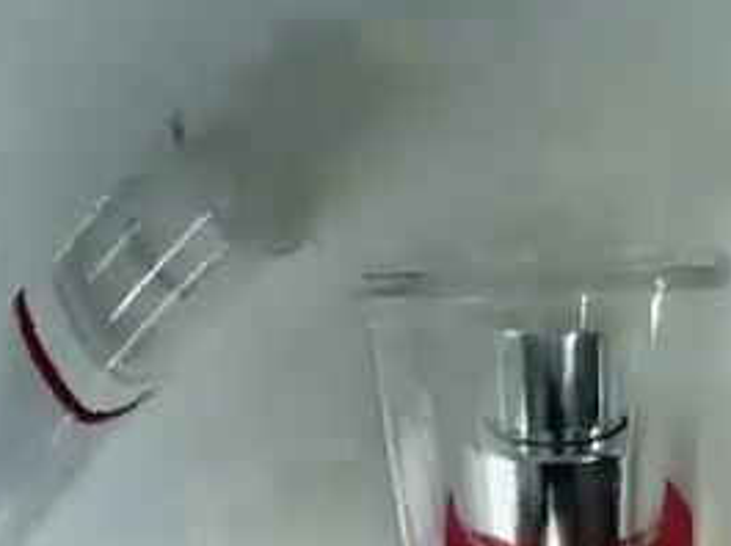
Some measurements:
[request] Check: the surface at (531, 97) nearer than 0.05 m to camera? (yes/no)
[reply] No
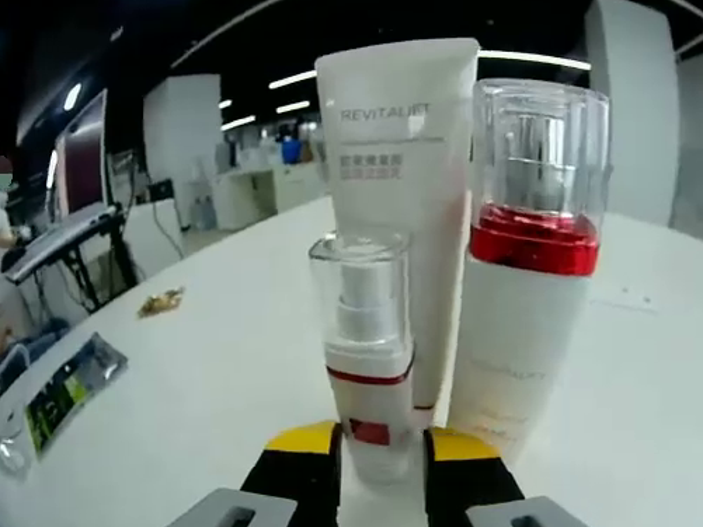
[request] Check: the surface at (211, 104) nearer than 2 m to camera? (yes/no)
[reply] No
